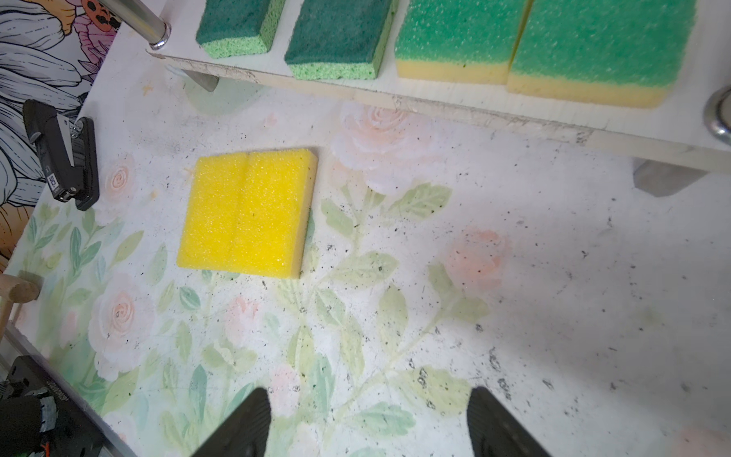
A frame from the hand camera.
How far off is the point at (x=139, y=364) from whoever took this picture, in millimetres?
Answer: around 297 mm
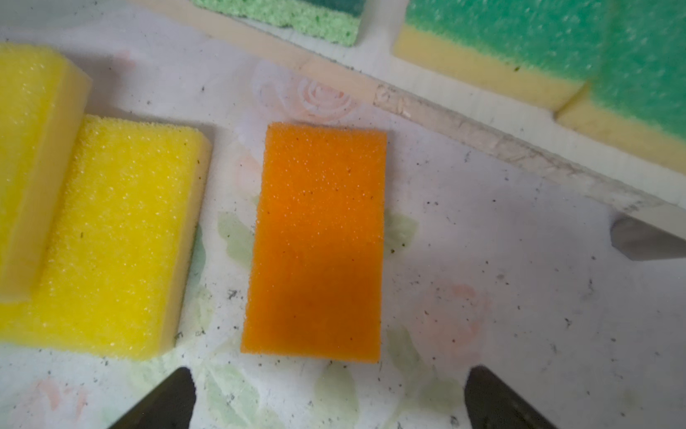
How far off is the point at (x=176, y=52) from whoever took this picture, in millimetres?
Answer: around 185 mm
